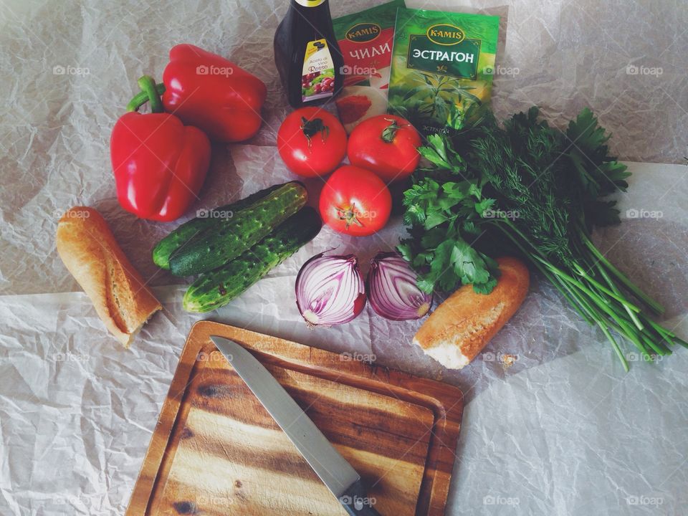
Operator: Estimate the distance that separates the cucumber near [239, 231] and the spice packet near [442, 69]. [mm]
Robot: Measured in 3D, the distance from the cucumber near [239, 231] to the spice packet near [442, 69] is 255 mm.
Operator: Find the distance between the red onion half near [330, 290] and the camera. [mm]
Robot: The camera is separated from the red onion half near [330, 290] by 642 mm.
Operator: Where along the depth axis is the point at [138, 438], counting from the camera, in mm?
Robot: The depth at the point at [138, 438] is 634 mm.
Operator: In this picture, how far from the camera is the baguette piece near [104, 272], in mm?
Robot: The baguette piece near [104, 272] lies at roughly 644 mm from the camera.
